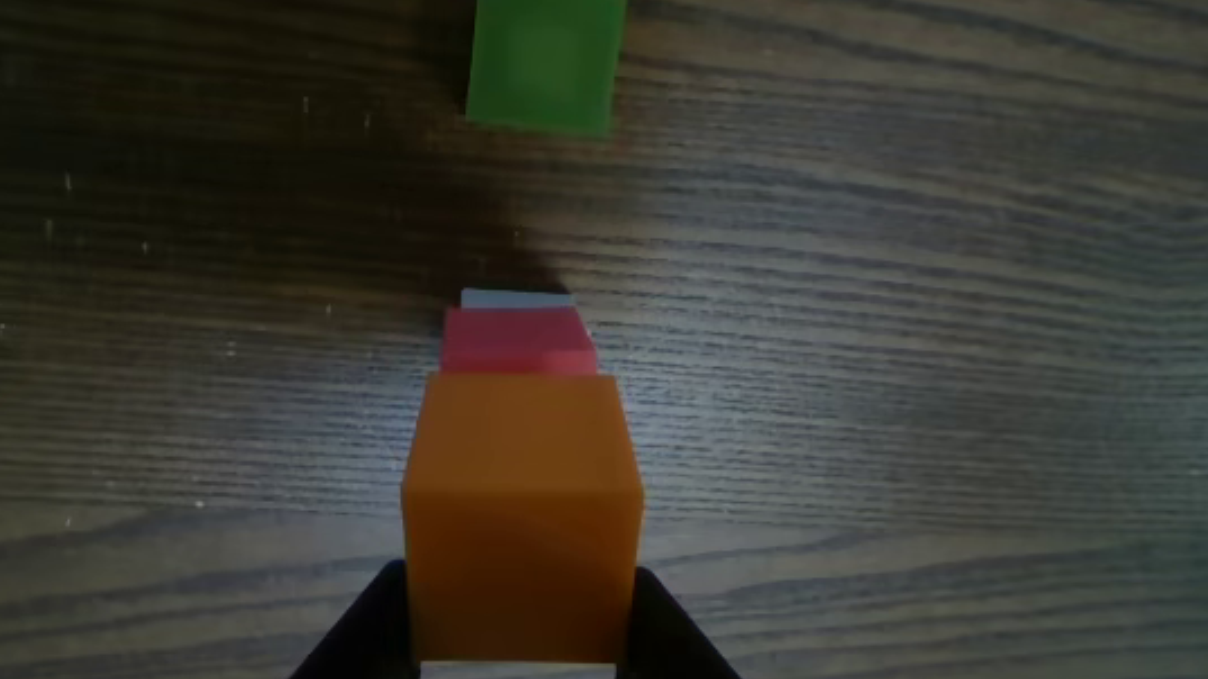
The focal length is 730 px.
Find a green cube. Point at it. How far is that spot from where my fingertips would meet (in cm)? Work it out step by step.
Where the fingertips would meet: pixel (509, 611), depth ≈ 9.6 cm
Green cube: pixel (543, 48), depth ≈ 12.8 cm
Ahead = object depth − fingertip depth = 12.8 − 9.6 = 3.2 cm
Right of the fingertips ≈ 0.6 cm
Down from the fingertips ≈ -8.7 cm
Straight-line distance = √(ahead² + right² + down²) = √(3.2² + 0.6² + (-8.7)²) = 9.3 cm
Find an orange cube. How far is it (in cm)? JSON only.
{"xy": [523, 507], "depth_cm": 8.0}
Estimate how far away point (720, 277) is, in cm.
17.2
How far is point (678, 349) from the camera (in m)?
0.18
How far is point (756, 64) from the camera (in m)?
0.16
